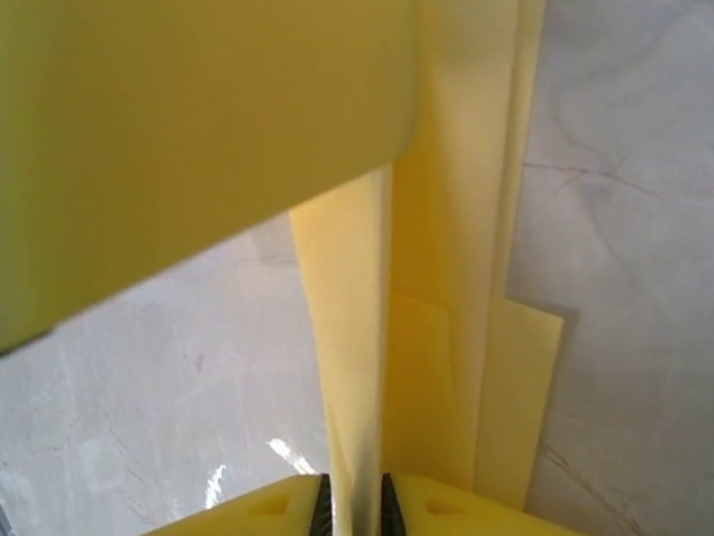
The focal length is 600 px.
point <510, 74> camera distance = 7.9 centimeters
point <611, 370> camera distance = 7.3 centimeters
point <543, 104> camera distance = 7.7 centimeters
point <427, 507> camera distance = 7.7 centimeters
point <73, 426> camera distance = 19.1 centimeters
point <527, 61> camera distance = 7.8 centimeters
